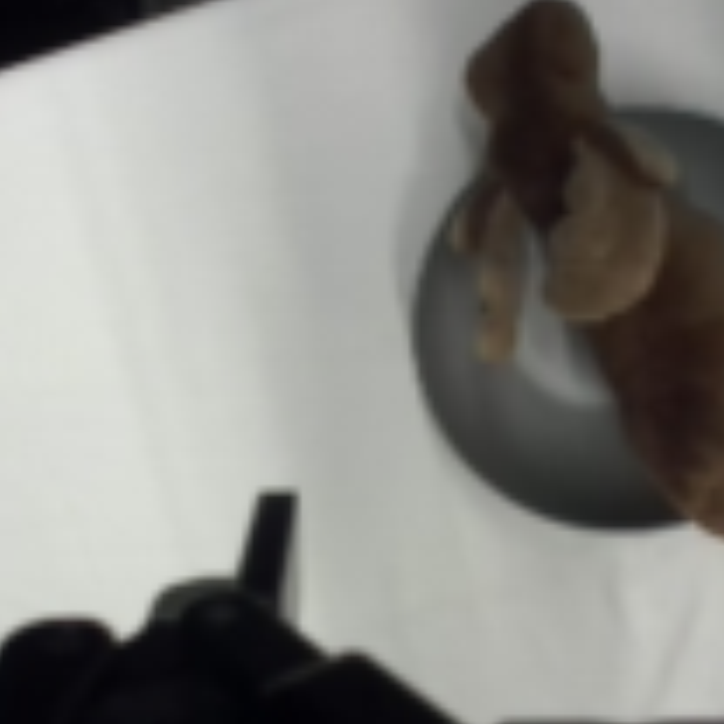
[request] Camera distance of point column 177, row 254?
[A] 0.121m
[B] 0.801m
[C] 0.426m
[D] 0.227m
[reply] [C] 0.426m
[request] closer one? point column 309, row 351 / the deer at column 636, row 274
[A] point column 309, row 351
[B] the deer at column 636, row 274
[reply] [B] the deer at column 636, row 274
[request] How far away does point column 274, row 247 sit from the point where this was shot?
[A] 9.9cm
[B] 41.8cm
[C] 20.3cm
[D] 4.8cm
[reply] [B] 41.8cm
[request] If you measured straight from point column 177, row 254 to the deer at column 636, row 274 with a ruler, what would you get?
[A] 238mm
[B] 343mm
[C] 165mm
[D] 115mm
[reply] [A] 238mm
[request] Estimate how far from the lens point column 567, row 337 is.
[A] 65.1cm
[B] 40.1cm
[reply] [B] 40.1cm
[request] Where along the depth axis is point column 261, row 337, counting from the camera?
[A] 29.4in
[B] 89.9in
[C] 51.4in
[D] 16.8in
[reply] [D] 16.8in
